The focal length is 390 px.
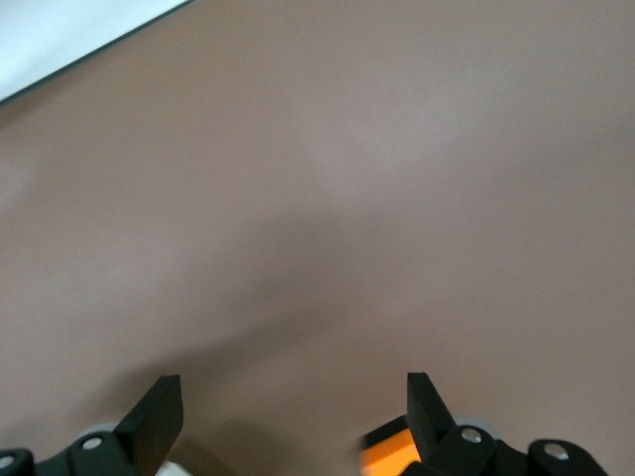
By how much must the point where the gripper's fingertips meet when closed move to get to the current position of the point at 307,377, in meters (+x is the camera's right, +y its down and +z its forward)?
(-0.007, 0.130, 0.363)

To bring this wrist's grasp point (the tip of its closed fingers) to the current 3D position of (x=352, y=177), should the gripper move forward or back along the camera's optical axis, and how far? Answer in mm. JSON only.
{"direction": "forward", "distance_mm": 320}

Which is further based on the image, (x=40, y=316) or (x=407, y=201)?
(x=40, y=316)

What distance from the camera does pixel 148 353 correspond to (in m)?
0.535

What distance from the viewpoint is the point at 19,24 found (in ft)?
1.453

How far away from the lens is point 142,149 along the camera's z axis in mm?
495

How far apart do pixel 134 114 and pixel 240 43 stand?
16.3 cm

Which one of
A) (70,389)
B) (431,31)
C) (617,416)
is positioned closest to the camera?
(431,31)

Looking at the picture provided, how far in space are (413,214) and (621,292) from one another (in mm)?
284

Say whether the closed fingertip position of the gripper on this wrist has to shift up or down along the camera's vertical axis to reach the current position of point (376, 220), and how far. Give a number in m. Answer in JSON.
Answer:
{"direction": "up", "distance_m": 0.084}

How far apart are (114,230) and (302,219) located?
254mm

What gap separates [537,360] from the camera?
0.503m

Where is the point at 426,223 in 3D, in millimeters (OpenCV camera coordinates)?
(135, -20, 487)

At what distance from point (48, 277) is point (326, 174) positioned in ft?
1.345

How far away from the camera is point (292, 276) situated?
50.7 cm

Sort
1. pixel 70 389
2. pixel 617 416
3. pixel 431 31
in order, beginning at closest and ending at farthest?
pixel 431 31 → pixel 617 416 → pixel 70 389

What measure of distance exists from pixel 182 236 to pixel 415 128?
330mm

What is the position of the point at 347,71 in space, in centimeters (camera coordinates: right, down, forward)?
(3.4, -20.4, 46.6)

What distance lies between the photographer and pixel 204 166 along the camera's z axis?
0.493m

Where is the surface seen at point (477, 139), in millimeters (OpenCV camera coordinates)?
(194, -123, 469)

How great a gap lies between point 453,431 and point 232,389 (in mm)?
484

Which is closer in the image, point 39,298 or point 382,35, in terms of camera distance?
point 382,35

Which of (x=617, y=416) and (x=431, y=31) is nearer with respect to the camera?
(x=431, y=31)

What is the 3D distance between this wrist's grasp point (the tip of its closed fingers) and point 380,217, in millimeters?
349

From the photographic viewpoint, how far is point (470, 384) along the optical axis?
51.4 cm

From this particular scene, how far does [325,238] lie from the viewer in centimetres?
49.8

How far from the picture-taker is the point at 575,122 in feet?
1.505
